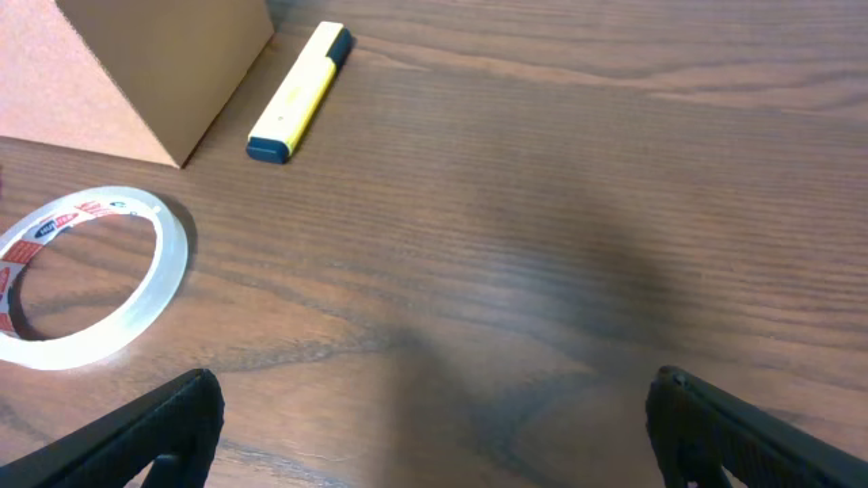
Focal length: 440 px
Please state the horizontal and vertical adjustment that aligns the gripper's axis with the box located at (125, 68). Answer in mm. left by 142 mm, up by 61 mm
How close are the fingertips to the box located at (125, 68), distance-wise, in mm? around 211 mm
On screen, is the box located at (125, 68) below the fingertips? no
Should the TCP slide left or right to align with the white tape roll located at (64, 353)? left
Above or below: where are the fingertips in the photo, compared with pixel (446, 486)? above
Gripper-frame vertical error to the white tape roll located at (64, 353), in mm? down by 51 mm
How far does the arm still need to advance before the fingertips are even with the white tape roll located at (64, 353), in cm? around 7.8 cm
